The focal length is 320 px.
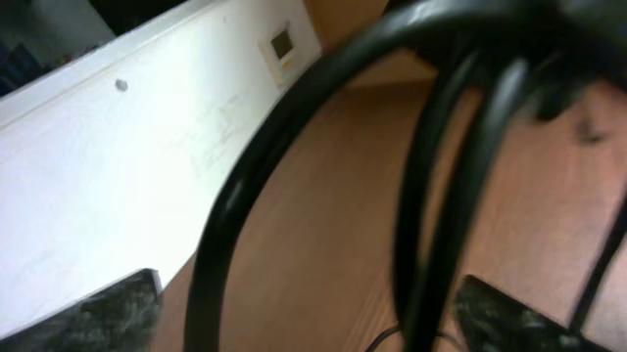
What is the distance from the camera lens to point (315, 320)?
44.9 centimetres

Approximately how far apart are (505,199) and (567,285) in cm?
15.0

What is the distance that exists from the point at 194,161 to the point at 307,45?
486 millimetres

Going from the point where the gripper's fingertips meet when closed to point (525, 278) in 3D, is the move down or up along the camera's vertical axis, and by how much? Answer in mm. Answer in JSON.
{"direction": "down", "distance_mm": 92}

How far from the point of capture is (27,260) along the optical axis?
449 millimetres

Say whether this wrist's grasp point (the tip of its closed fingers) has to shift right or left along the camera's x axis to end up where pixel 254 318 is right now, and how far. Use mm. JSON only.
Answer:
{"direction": "left", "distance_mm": 92}

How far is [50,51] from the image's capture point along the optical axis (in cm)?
168.3

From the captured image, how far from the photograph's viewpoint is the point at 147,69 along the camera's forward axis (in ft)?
1.861

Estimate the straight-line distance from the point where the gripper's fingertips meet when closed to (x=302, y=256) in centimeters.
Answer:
46.7

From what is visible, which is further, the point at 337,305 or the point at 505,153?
the point at 505,153

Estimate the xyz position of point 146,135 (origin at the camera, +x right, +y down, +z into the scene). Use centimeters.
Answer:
(-30.3, -7.5, 57.2)

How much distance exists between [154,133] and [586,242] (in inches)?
26.89

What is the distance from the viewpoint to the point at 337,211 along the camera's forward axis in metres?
0.603

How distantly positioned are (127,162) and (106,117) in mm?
81

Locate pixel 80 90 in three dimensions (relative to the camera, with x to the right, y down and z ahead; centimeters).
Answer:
(-36.2, -13.4, 48.8)

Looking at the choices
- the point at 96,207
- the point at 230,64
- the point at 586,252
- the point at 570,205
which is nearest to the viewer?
the point at 586,252

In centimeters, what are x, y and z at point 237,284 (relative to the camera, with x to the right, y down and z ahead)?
(-13.4, 18.8, 55.5)

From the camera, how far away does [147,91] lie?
569mm

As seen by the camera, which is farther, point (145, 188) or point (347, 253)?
point (145, 188)

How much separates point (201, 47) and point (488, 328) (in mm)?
703

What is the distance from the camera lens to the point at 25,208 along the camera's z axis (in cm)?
44.4

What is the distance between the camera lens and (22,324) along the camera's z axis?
1.470ft

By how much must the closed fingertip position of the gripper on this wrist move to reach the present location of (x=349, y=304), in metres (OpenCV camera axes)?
(0.051, 0.148, 0.354)

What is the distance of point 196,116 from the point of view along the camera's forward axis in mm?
652

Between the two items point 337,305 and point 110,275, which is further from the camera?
point 110,275

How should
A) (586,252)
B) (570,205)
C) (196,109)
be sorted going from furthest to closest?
(196,109)
(570,205)
(586,252)

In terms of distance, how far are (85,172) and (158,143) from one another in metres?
0.129
